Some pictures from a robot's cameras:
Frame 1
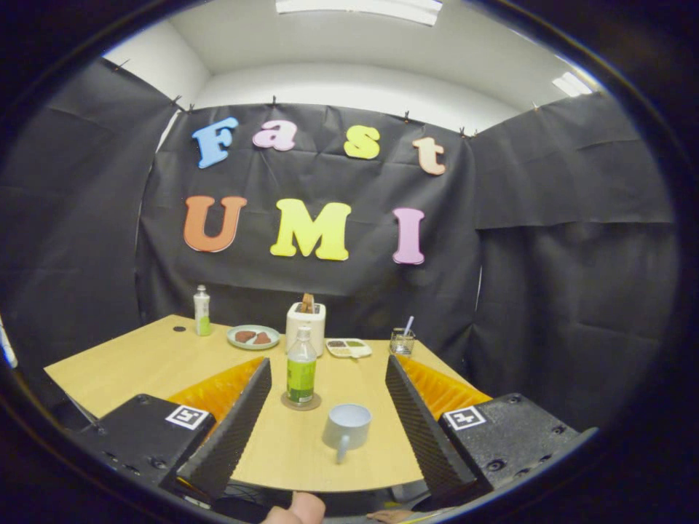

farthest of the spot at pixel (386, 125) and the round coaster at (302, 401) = The spot at pixel (386, 125)
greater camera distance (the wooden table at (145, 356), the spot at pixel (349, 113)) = The spot at pixel (349, 113)
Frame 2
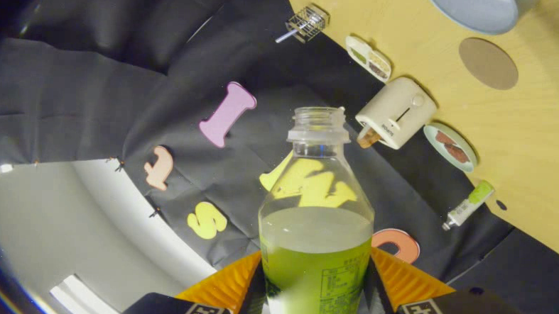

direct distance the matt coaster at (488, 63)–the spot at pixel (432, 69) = 18.1 cm
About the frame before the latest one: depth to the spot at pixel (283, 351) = 74.6 cm
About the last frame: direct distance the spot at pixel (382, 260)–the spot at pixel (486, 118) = 49.0 cm
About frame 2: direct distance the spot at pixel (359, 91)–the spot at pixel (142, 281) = 186.9 cm
